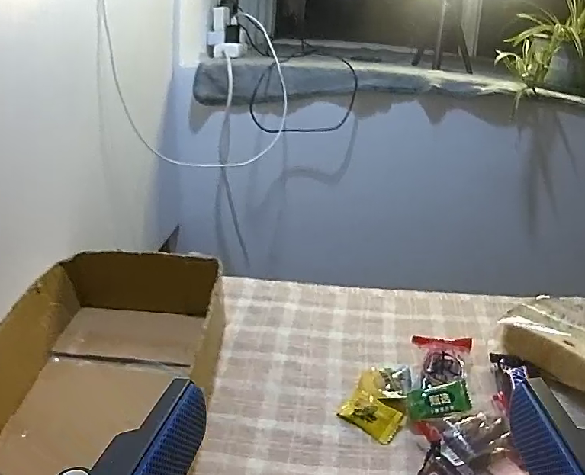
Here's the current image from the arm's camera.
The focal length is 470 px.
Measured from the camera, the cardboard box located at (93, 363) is 37.6 cm away.
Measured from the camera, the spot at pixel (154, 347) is 39.9 cm away.
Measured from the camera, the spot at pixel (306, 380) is 37.2 cm away.
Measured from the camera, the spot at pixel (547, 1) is 128.9 cm away.
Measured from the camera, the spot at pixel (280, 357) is 39.8 cm away.
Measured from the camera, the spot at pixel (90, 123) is 56.8 cm away.
